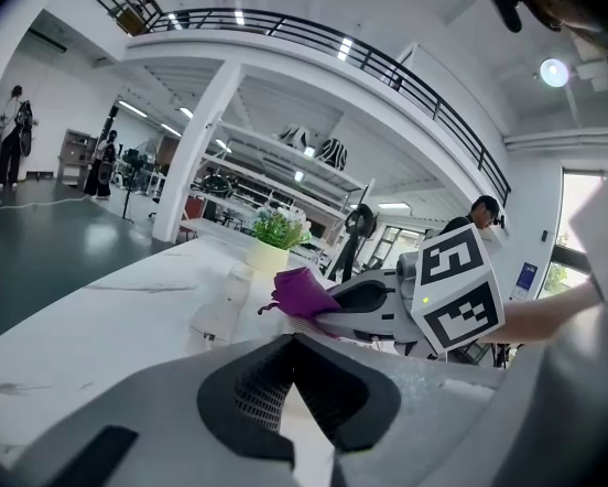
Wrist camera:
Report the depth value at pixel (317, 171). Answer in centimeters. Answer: Approximately 204.1 centimeters.
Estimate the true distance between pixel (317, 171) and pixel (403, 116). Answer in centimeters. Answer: Approximately 127.5 centimeters.
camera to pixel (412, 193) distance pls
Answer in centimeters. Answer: Approximately 300.2 centimeters.
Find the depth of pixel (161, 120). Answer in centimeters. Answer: Approximately 351.3 centimeters.
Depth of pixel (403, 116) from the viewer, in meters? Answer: Approximately 1.566 meters.
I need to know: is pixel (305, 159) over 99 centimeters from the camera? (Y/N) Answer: Y.
